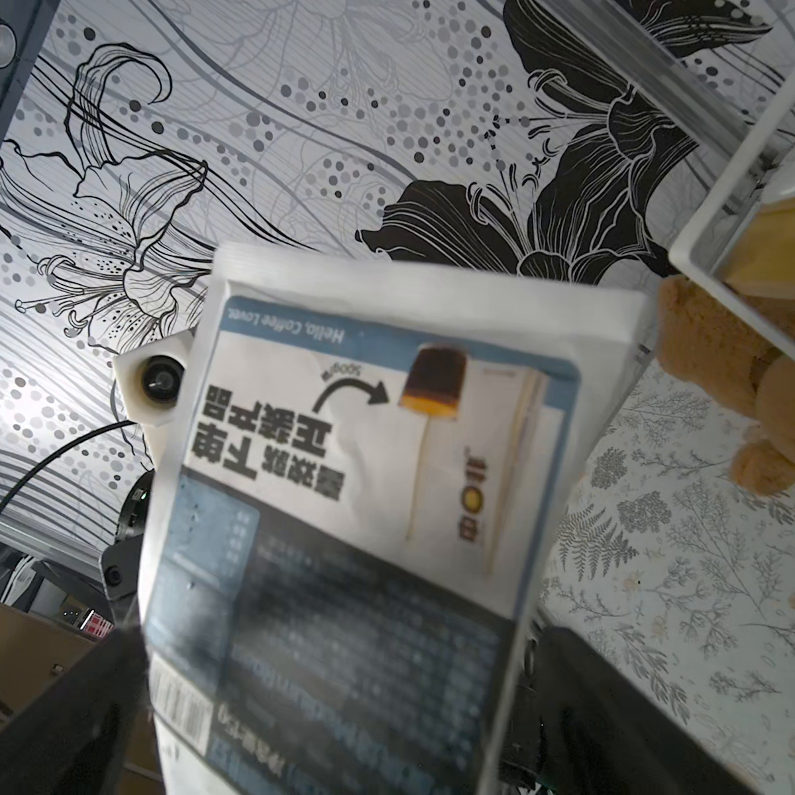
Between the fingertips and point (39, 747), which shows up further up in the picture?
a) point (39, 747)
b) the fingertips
b
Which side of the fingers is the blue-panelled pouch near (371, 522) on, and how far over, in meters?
Right by 0.005m.
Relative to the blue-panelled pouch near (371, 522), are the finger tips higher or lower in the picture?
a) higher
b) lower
b
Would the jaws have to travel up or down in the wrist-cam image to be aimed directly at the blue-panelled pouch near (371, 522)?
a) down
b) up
b
